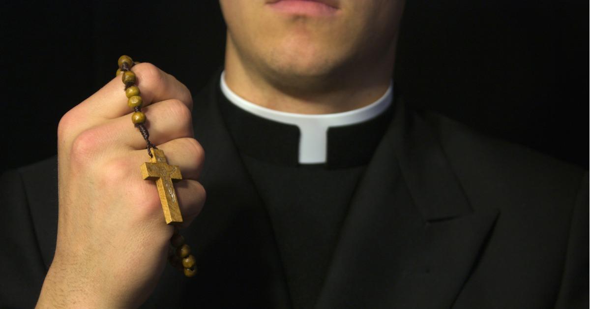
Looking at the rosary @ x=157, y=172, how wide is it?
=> 2.2 centimeters.
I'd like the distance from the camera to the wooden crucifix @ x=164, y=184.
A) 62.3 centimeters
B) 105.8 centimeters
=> A
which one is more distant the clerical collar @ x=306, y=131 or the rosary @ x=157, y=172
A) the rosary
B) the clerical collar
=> B
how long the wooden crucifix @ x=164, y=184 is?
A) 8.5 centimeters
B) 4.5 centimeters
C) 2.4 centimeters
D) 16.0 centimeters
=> B
